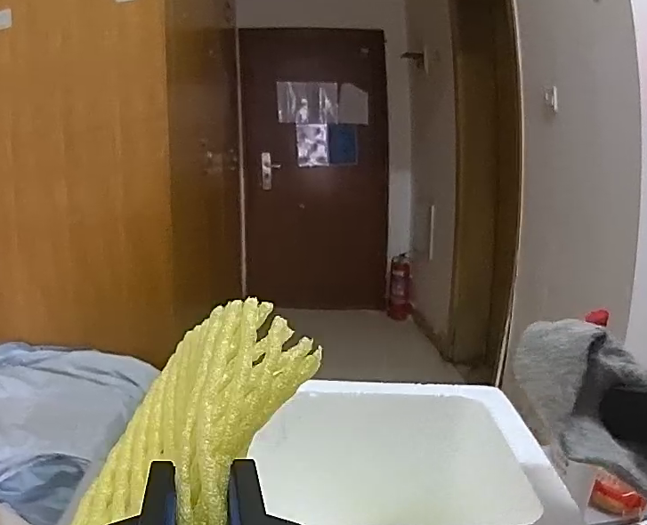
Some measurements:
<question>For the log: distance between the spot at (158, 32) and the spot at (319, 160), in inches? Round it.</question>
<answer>Around 103in, point to point.</answer>
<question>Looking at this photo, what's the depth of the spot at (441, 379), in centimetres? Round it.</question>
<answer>The camera is 278cm from the spot at (441, 379).</answer>
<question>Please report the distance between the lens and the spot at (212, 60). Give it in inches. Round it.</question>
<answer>Somewhere near 89in.</answer>
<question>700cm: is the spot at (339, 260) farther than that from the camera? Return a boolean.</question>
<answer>False</answer>
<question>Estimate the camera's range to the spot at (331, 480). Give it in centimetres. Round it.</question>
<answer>About 35cm.</answer>
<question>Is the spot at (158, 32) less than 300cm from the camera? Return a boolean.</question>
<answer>True</answer>
